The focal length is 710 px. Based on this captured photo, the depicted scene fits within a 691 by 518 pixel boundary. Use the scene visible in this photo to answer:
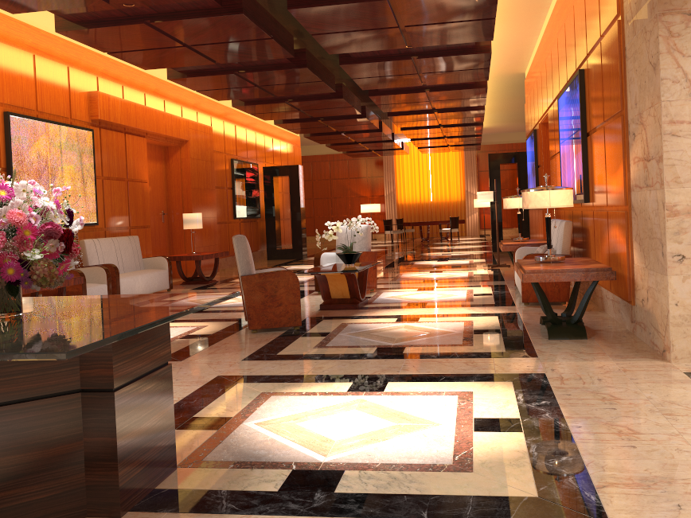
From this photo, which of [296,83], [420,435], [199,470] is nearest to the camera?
[199,470]

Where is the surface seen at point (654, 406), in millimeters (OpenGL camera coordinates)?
(1689, -803, -3873)

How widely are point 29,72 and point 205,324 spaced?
4.37 metres

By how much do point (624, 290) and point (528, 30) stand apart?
742 cm

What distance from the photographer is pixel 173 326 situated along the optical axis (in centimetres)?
766

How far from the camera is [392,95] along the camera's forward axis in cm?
1293

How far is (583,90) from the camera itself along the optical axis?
7.53 meters

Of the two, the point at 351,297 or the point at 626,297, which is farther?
the point at 351,297

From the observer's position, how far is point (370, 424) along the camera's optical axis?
3793 mm

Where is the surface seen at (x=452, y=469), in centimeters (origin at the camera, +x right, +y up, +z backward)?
(46, -91, -309)

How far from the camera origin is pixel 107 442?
275cm

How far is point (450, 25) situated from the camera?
8151 millimetres

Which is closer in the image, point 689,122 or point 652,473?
point 652,473

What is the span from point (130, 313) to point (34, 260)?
20.6 inches

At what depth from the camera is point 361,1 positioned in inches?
279

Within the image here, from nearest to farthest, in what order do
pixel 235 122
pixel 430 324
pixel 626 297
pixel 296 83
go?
pixel 626 297, pixel 430 324, pixel 296 83, pixel 235 122

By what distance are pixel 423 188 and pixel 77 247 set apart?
2672cm

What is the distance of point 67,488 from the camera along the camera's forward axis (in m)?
2.74

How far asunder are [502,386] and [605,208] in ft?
10.2

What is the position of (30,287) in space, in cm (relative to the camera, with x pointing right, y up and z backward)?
(-131, -12, -295)

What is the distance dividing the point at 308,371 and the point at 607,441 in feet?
7.65

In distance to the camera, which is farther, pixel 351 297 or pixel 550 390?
pixel 351 297

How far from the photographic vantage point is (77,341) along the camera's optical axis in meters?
2.33
